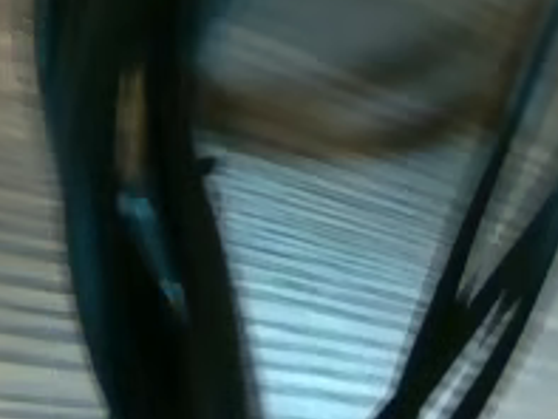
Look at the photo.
Which object lies further away from the lens, point 230,239 or point 298,363?
(A) point 298,363
(B) point 230,239

A

Which object lies further away from the lens, point 437,213 or point 264,63?
(A) point 437,213
(B) point 264,63

A

How far into the scene is point 100,185, counting from the camera?
(A) 0.33 m
(B) 0.14 m
(C) 0.52 m
(D) 0.21 m

B

How far is point 140,244 from where the picture was taken?
(A) 0.14 m
(B) 0.07 m
(C) 0.03 m

A

how far between point 230,239 and point 437,213
(A) 0.04 m
(B) 0.03 m

A

From this vantage point, how far off is point 188,75?
(A) 0.13 m
(B) 0.07 m

A

